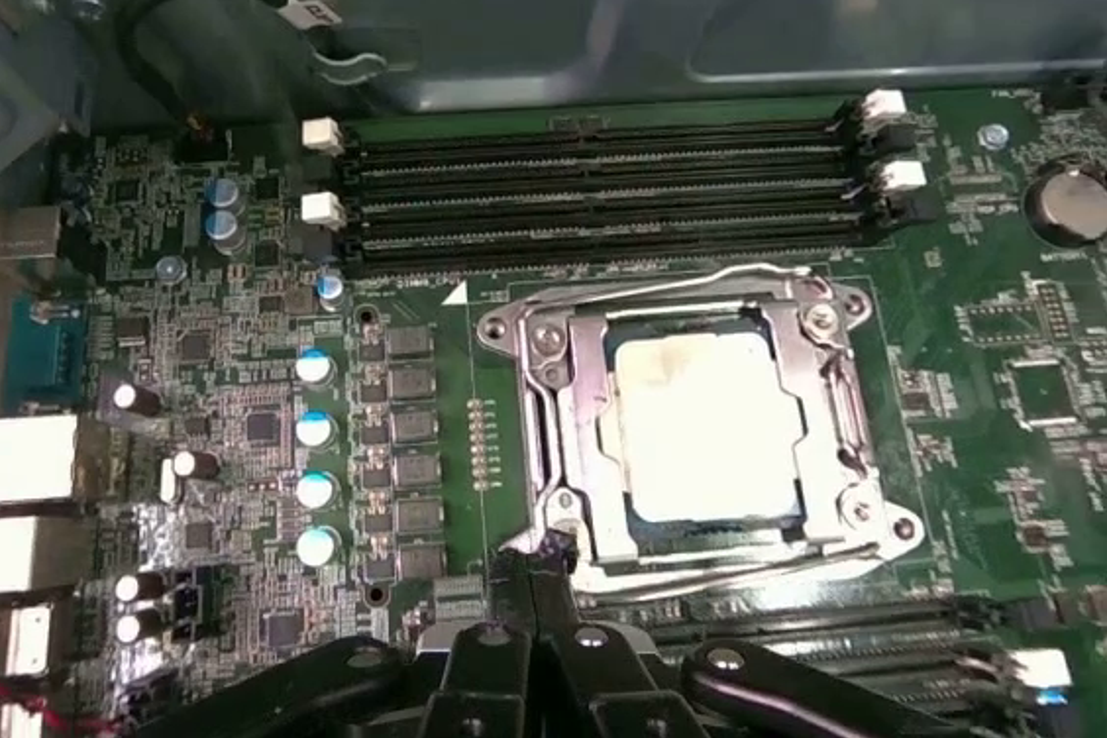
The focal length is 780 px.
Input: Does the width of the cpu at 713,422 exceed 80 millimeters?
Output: No
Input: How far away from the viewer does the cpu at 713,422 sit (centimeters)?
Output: Around 18.7 centimeters
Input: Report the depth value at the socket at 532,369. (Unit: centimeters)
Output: Around 19.3 centimeters
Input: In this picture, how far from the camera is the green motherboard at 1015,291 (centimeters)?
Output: Around 20.9 centimeters
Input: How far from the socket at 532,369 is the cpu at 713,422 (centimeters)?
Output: Around 4.5 centimeters
